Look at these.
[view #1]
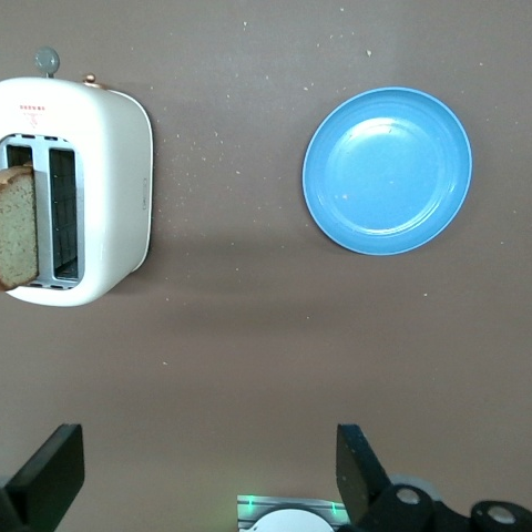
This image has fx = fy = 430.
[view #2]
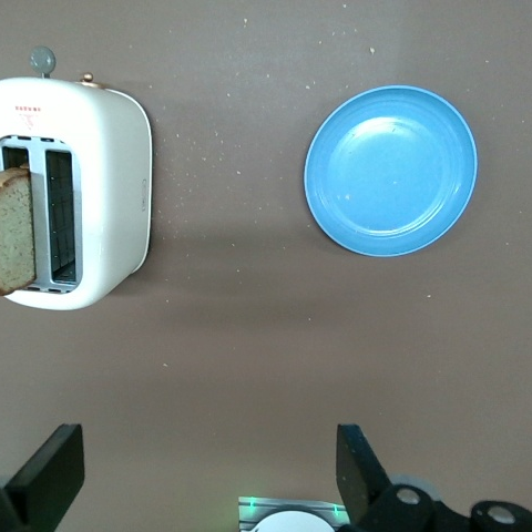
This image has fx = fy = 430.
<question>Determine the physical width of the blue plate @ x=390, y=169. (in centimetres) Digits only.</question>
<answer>20.0</answer>
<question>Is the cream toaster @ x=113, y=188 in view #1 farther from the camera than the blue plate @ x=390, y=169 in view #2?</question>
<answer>no</answer>
